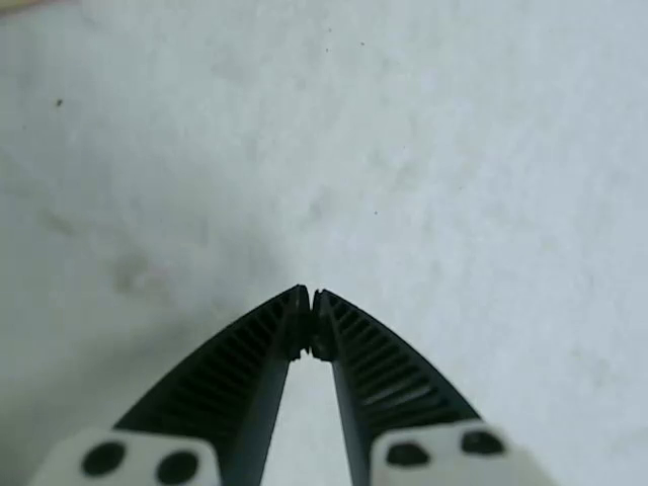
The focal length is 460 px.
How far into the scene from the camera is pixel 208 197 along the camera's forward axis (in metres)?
0.142

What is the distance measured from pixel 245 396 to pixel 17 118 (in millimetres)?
100

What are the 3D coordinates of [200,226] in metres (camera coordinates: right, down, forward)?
(-0.040, -0.005, 0.140)

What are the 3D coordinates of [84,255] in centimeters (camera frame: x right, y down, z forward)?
(-6.9, 0.3, 12.8)

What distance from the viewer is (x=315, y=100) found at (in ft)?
0.516

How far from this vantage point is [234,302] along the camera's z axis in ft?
0.467

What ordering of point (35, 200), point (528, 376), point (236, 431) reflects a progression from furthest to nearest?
1. point (528, 376)
2. point (35, 200)
3. point (236, 431)

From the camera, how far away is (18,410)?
0.120 meters

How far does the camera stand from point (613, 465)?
195mm

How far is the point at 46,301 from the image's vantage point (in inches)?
4.89

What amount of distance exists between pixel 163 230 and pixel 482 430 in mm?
102

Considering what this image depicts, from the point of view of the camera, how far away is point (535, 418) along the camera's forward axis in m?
0.182

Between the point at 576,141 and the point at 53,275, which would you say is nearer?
the point at 53,275

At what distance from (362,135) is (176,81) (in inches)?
2.51

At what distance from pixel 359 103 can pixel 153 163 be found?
74 millimetres

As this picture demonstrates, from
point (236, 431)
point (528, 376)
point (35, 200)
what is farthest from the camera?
point (528, 376)

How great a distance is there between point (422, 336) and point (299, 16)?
0.120 metres

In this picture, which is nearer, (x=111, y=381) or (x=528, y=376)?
(x=111, y=381)

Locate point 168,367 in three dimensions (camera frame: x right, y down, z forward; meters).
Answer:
(-0.048, 0.036, 0.135)

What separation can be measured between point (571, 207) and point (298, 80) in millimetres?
129

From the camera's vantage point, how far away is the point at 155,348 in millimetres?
133

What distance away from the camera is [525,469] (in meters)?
0.072
